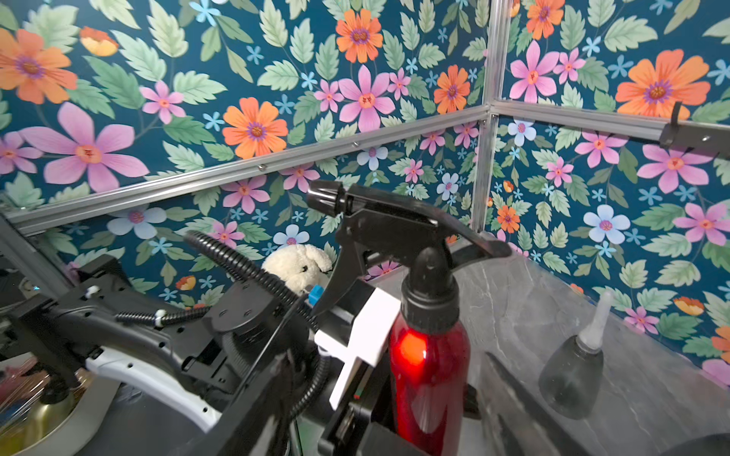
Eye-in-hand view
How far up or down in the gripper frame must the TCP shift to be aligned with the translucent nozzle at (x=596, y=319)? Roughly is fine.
You'd move 21 centimetres down.
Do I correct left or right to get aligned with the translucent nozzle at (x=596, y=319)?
Right.
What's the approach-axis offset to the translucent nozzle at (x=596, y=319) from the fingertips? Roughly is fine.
Around 22 centimetres to go.
